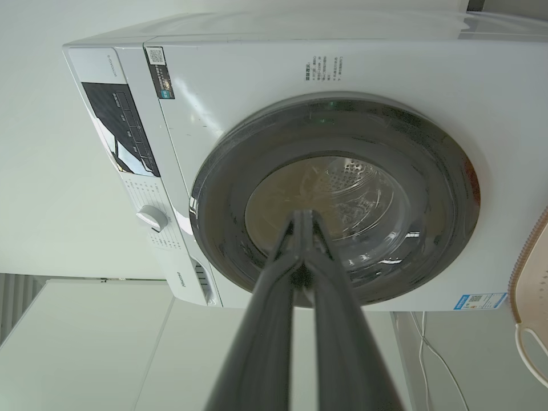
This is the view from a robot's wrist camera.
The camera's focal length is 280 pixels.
Point to the white washing machine. x=507, y=75
From where the camera is, is point x=422, y=43 the more distant one compared to the cream laundry basket? Reply YES or NO. NO
